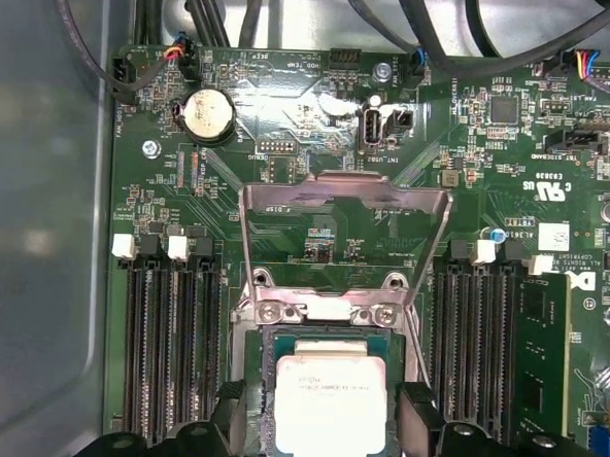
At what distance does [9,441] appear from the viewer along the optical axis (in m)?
0.114

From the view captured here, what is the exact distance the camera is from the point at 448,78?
0.569ft

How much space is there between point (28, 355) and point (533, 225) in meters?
0.192

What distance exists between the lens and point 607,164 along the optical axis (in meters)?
0.173

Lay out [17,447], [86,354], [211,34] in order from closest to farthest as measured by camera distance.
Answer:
1. [17,447]
2. [86,354]
3. [211,34]

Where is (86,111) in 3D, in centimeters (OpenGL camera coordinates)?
(-8.3, 4.4, -15.3)

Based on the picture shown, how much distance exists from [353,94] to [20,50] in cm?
11.7

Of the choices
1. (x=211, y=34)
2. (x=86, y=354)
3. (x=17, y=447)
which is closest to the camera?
(x=17, y=447)

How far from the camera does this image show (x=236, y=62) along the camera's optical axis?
0.172m

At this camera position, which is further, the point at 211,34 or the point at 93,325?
the point at 211,34

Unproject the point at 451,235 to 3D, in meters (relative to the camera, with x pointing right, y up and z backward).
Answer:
(0.061, -0.003, -0.171)

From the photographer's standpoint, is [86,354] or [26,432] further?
[86,354]

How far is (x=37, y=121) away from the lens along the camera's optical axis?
4.88 inches

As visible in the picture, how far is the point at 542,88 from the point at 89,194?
0.628 ft

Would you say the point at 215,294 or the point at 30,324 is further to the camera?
the point at 215,294

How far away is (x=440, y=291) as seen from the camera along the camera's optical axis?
0.167 m

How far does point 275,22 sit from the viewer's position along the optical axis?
188 mm

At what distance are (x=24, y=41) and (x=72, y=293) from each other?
0.083 m

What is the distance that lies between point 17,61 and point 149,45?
0.067 metres

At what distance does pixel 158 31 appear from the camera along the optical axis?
187mm

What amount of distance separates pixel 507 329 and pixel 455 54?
0.406 feet

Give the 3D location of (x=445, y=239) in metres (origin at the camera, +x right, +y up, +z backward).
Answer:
(0.059, -0.005, -0.171)

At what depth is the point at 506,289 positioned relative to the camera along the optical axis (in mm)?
168
